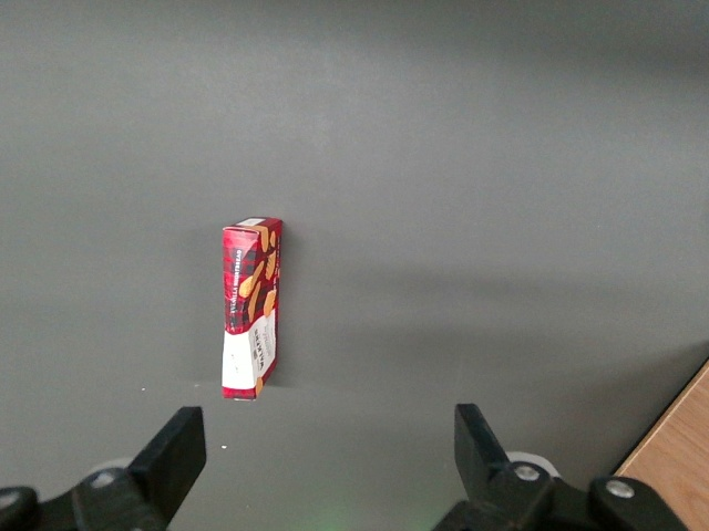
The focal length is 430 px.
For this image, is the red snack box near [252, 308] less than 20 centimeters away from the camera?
no
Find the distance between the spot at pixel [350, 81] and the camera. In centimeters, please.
The spot at pixel [350, 81] appears at a camera distance of 48.7 centimeters.
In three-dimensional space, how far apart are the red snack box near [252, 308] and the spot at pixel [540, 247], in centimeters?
Measured in 3D, the distance from the red snack box near [252, 308] to the spot at pixel [540, 247] is 35.5 centimeters.
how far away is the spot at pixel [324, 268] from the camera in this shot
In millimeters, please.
Along the camera's viewing axis, the spot at pixel [324, 268] is 544 millimeters out.
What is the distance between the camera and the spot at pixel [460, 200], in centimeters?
In camera coordinates, the spot at pixel [460, 200] has a depth of 52.1 centimeters.
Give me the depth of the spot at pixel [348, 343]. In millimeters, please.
Relative to the camera, the spot at pixel [348, 343] sits at a depth of 573 millimeters.
